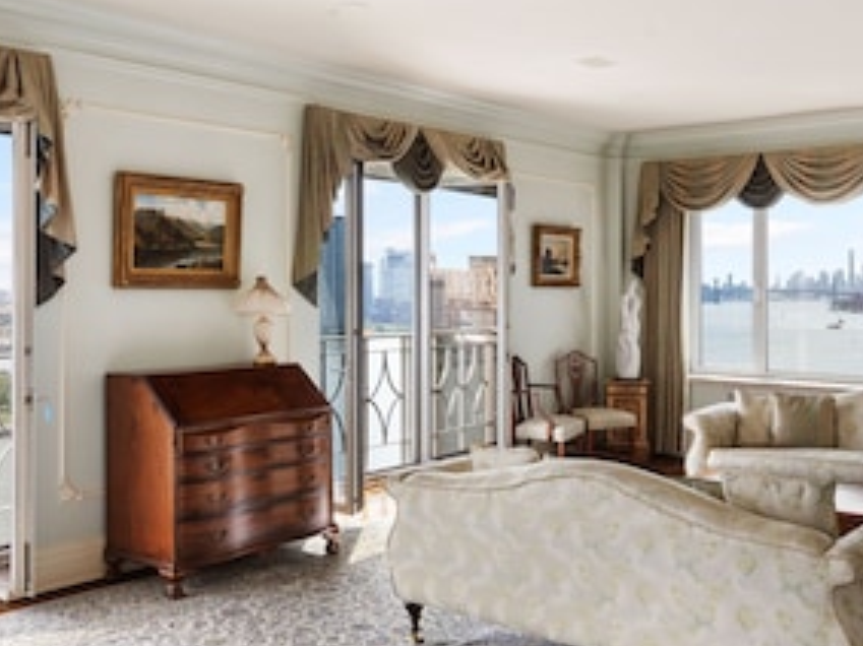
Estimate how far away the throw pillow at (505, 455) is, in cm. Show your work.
Edges: (470, 458), (540, 453)
True span ≈ 30.6 cm
Span in the image = √((540 − 470)² + (458 − 453)²) = 70 px
Focal length ≈ 1010 px
Distance from the camera = focal length × true span / span in the image = 1010 × 30.6 / 70 = 441.5 cm
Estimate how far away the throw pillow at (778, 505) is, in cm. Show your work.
Edges: (721, 493), (835, 510)
True span ≈ 34.8 cm
Span in the image = √((835 − 721)² + (510 − 493)²) = 115 px
Distance from the camera = focal length × true span / span in the image = 1010 × 34.8 / 115 = 305.6 cm
